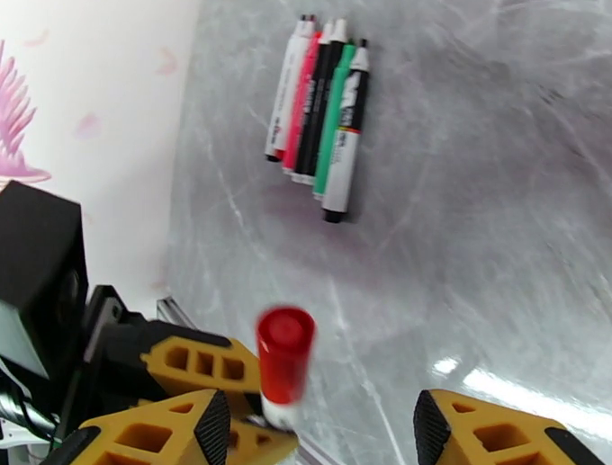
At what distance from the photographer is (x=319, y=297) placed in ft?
0.964

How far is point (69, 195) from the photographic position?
57.9 centimetres

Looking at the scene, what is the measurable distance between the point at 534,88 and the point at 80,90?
2.208 feet

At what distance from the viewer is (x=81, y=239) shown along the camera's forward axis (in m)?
0.100

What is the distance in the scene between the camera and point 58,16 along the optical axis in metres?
0.480

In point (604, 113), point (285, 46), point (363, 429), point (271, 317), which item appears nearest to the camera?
point (271, 317)

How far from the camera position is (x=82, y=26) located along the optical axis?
51.4 cm

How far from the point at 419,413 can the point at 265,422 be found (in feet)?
0.236

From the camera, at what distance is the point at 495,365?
0.567 feet

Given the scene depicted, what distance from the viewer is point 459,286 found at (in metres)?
0.195

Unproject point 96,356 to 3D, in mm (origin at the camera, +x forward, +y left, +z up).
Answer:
(137, 90, -53)

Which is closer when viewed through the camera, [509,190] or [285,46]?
[509,190]

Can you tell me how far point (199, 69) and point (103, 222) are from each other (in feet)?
1.056

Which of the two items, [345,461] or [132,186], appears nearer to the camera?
[345,461]

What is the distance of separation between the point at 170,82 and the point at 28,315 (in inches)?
26.32

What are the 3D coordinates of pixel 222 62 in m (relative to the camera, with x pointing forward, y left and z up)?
(0.470, 0.114, 0.228)

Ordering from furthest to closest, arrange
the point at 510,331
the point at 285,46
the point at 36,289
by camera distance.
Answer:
the point at 285,46
the point at 510,331
the point at 36,289

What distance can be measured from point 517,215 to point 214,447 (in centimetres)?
16.5

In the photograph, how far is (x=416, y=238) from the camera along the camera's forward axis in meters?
0.220

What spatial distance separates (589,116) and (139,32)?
70.5 cm

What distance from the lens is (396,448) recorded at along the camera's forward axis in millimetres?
225

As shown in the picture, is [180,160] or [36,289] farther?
[180,160]

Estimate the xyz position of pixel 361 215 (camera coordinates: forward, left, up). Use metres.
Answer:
(0.259, -0.038, 0.012)
